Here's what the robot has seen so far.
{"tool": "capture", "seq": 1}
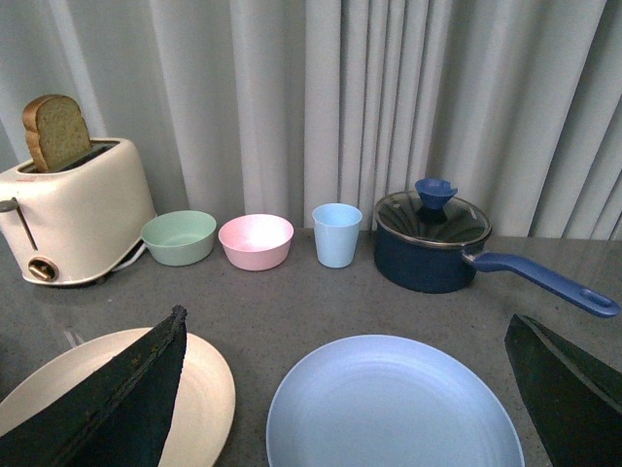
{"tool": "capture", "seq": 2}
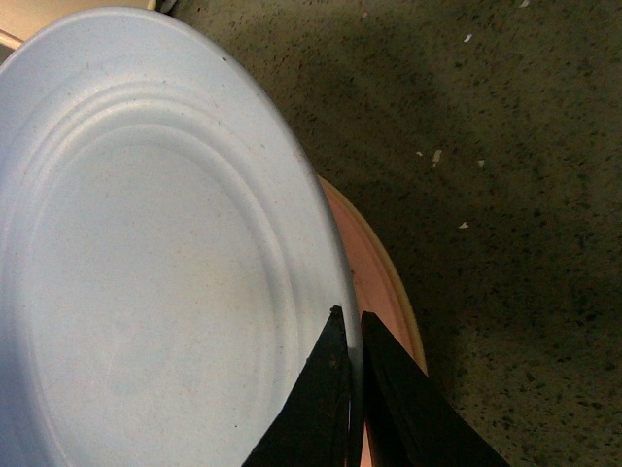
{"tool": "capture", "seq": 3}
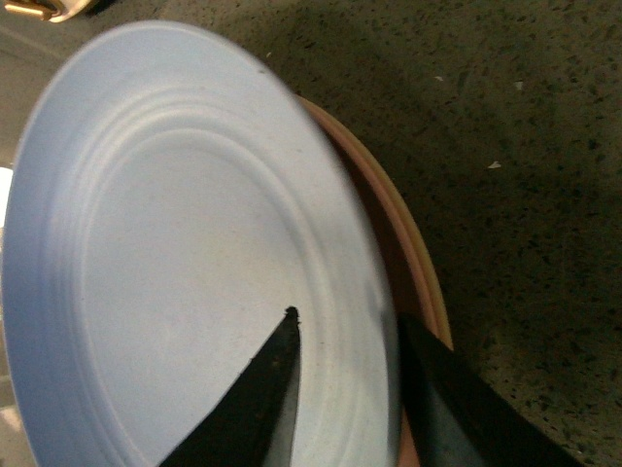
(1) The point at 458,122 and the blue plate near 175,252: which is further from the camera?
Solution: The blue plate near 175,252 is farther.
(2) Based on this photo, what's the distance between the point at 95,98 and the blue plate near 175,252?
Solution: Estimated: 3 inches.
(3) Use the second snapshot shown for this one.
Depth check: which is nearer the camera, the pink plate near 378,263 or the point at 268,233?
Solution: Pretty sure it's the point at 268,233.
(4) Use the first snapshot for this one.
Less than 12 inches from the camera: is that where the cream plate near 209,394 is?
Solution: no
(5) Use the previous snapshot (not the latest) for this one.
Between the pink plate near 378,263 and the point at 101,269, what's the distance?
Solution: approx 4 inches
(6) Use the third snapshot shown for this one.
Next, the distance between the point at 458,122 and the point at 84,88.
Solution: Just about 6 inches.
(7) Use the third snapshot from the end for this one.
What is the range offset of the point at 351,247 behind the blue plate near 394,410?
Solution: 8 inches more distance.
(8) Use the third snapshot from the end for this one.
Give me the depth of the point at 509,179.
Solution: Roughly 27 inches from the viewpoint.
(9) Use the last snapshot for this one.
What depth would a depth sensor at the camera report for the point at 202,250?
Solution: I'd say 6 inches.
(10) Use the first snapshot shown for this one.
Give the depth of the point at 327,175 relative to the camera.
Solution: It's roughly 26 inches from the lens.
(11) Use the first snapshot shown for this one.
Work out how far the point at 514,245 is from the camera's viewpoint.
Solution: It's 27 inches away.
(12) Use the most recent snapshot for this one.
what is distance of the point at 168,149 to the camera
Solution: 7 inches or so.
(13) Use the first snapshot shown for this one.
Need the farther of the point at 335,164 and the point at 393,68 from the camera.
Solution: the point at 335,164
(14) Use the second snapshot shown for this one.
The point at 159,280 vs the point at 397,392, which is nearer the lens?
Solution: Pretty sure it's the point at 397,392.
